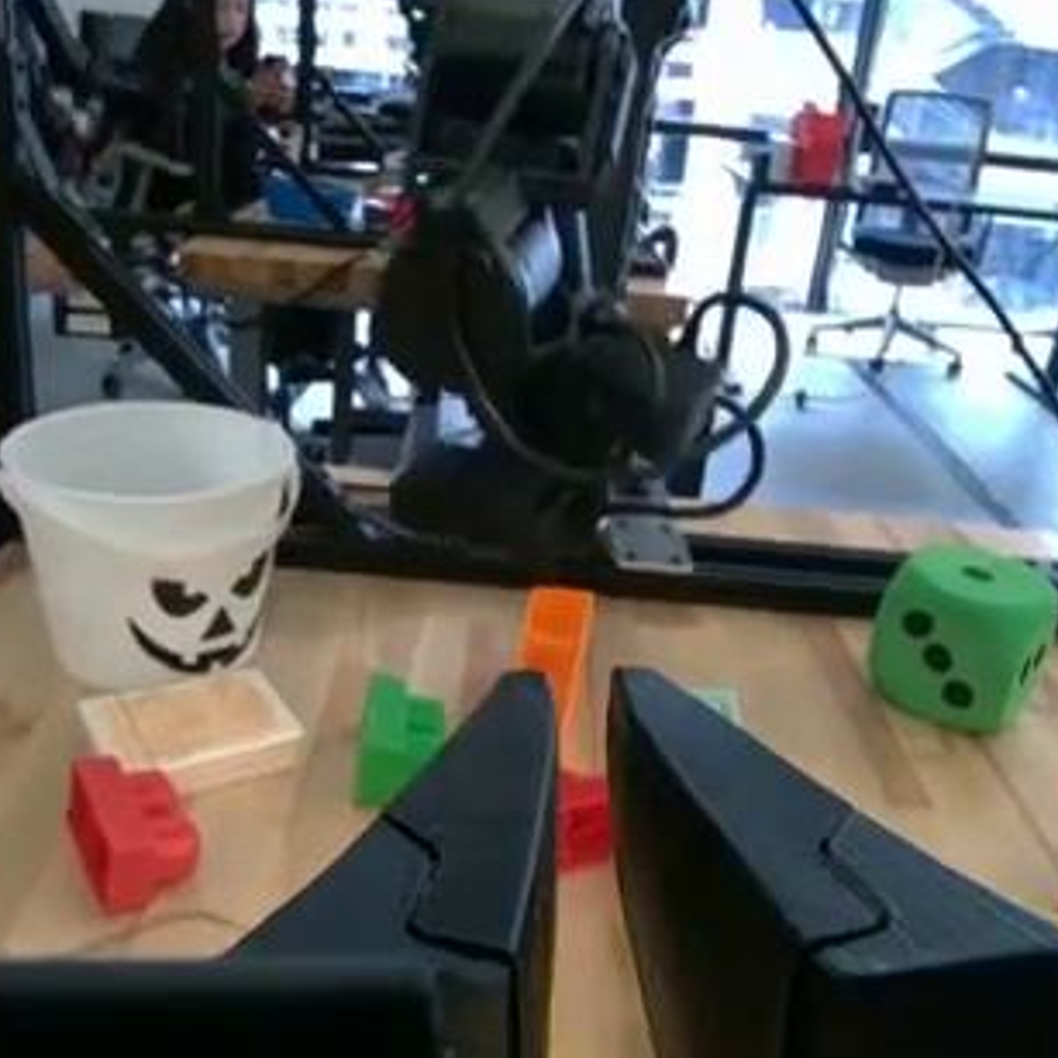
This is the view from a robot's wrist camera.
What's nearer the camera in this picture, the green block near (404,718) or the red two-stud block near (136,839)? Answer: red two-stud block
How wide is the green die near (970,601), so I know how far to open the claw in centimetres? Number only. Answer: 8.9
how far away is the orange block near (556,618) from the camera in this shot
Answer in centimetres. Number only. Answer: 59.2
